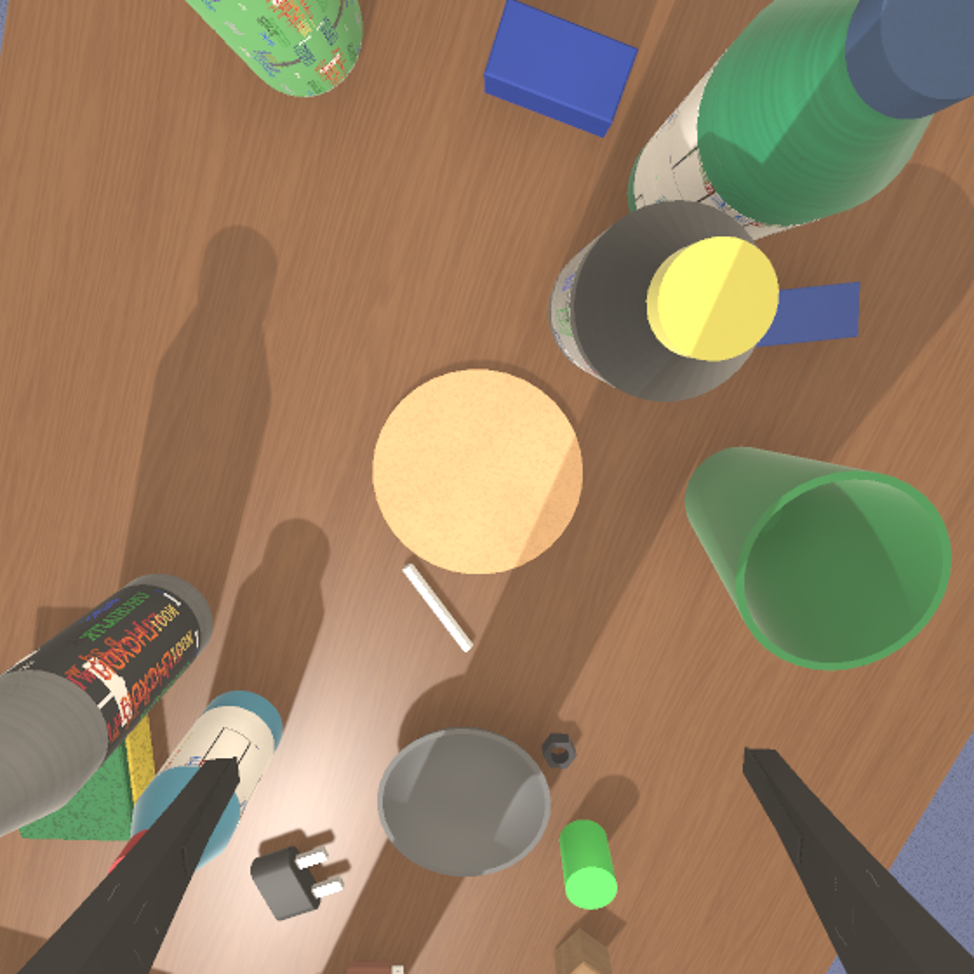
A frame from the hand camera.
**How far must the fingertips go to be at the bottle at pixel (680, 303)? Round it. Say it as you would aloud.**
Twelve centimetres

**To aim the TCP right at the bottle at pixel (811, 110), is that up or down in the image?**
Up

**I'm teleoperating. How do I nudge the gripper in its own frame to get to the coaster at pixel (477, 472)? Round it. Say it as you would aloud.**
Left by zero centimetres / up by one centimetre / forward by twenty centimetres

**If we only count the gripper's forward direction, how far is the bottle at pixel (811, 110) from the fingertips? Round it. Say it as you would aloud.**
Six centimetres

